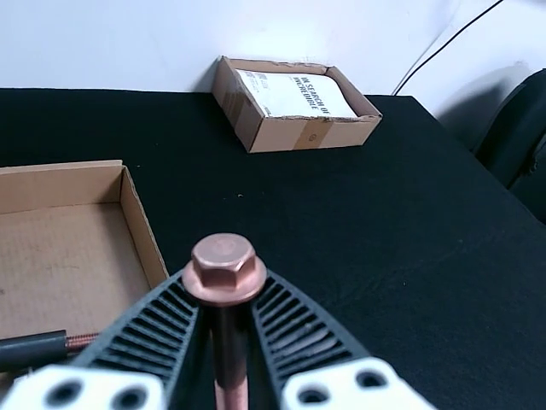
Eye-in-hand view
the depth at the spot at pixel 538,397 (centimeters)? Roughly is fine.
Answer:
38
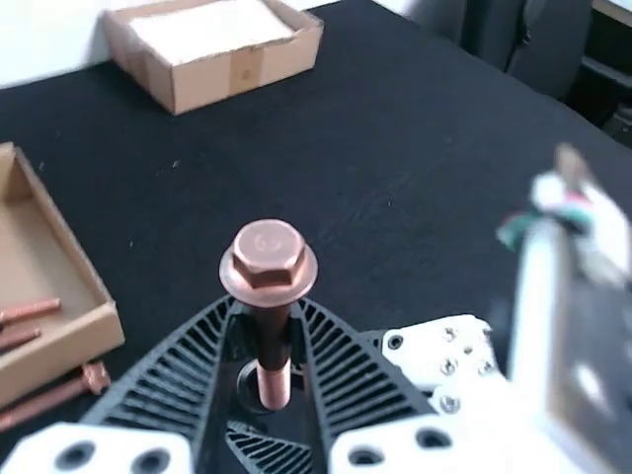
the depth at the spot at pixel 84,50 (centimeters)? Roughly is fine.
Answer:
49
